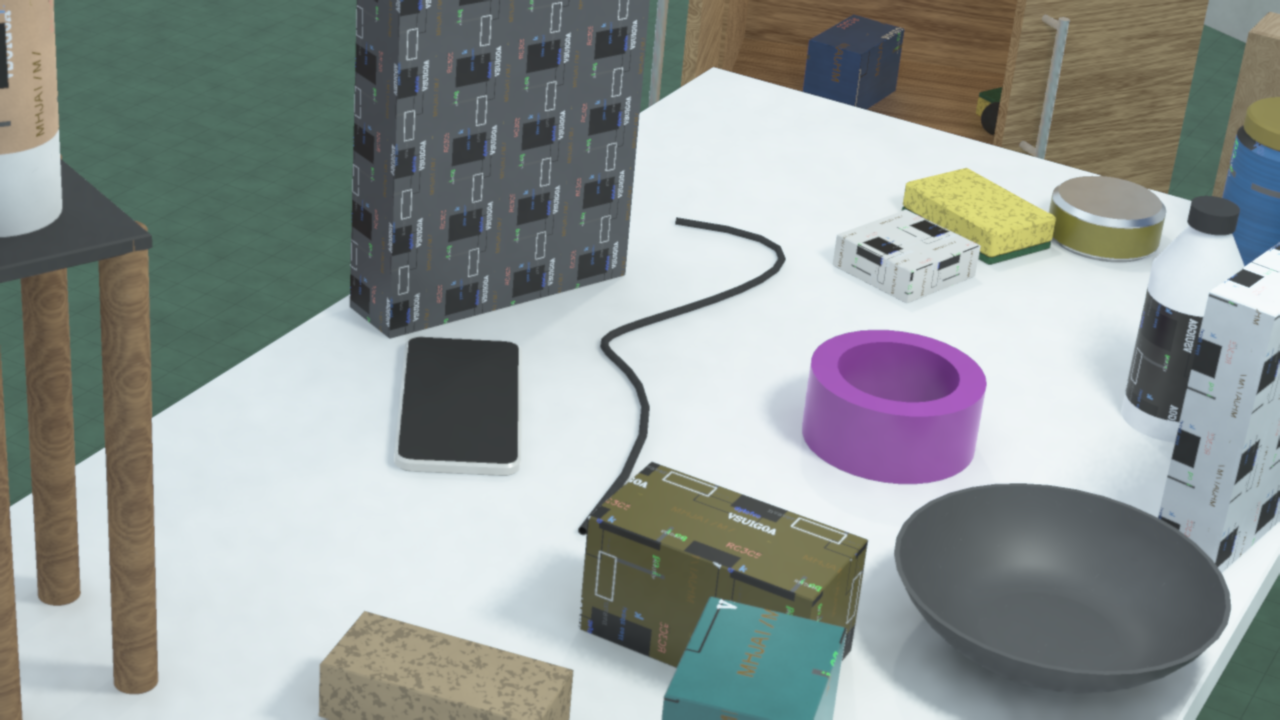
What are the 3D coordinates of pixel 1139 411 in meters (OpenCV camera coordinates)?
(0.320, 0.033, 1.465)

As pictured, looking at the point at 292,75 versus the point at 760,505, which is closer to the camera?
the point at 760,505

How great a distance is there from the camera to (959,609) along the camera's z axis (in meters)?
1.268

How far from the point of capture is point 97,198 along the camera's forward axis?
1.062m

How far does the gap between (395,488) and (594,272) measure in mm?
302

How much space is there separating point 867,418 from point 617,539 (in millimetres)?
241

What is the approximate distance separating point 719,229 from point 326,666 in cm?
63.6

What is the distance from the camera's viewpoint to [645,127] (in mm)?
1839

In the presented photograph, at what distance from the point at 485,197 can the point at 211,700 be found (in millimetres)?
454

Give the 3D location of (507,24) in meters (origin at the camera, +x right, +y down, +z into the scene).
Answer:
(-0.083, -0.211, 1.441)

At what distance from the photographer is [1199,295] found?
1411 millimetres

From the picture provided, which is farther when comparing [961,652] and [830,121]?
[830,121]

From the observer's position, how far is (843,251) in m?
1.633

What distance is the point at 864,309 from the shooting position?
158.9cm

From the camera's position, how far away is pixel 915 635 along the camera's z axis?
1252mm

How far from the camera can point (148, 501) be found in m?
1.102

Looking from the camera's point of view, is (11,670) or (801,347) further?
(801,347)
